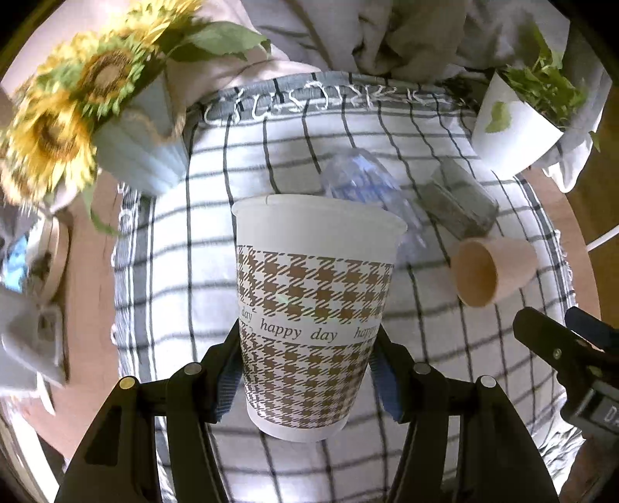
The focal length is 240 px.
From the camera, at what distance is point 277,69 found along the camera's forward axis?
302mm

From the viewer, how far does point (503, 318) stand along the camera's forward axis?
219mm

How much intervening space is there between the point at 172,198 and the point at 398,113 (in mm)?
385

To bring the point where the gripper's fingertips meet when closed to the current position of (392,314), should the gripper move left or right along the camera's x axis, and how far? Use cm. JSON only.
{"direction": "right", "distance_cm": 8.9}

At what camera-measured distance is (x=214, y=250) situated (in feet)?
0.850

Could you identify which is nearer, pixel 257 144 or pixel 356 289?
pixel 356 289

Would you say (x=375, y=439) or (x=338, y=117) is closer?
(x=375, y=439)

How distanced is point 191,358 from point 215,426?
8.0cm

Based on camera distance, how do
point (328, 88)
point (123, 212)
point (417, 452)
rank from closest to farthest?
point (417, 452), point (123, 212), point (328, 88)

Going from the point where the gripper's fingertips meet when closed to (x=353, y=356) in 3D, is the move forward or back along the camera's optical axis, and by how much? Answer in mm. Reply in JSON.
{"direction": "back", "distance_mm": 50}

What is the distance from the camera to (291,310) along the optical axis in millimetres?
74

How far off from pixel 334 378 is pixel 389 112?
0.407m

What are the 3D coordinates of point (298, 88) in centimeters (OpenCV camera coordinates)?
(-1.3, -27.4, 30.2)

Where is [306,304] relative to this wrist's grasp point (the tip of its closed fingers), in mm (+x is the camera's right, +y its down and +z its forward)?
(0, -22, -58)

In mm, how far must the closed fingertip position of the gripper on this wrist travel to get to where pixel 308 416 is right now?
57

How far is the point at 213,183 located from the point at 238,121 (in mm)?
128

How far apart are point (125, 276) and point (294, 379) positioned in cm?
29.7

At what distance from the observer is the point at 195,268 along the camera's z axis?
25.2cm

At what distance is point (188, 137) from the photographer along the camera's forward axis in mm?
314

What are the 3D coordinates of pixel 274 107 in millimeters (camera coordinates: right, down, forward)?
(-52, -252, 326)

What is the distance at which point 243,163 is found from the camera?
29.9 cm

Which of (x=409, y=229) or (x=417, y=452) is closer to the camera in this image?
(x=417, y=452)

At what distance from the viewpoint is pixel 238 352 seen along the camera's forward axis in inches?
3.61

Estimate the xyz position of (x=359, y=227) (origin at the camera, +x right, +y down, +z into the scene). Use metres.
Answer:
(0.016, -0.011, 0.071)

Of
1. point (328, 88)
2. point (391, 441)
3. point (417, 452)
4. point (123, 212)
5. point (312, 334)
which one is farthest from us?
point (328, 88)

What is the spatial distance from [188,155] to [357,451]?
17.89 inches

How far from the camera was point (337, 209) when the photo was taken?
0.226ft
